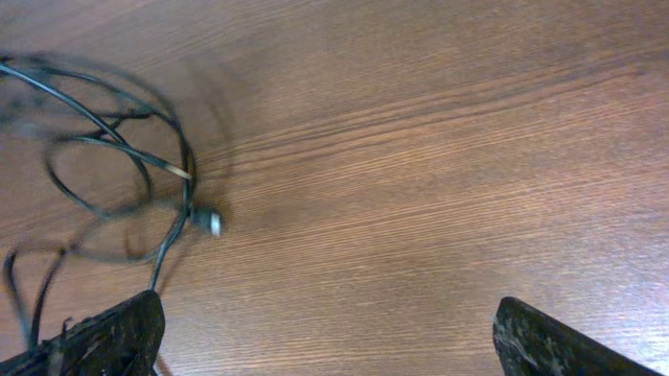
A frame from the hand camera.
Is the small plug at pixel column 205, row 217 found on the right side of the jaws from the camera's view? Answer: no
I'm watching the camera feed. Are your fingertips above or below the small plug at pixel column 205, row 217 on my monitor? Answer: below
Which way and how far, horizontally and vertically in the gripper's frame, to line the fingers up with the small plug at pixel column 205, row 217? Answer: left 12.6 centimetres, down 9.6 centimetres
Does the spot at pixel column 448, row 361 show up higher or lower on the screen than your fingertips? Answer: lower
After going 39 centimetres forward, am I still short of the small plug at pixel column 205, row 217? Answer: no
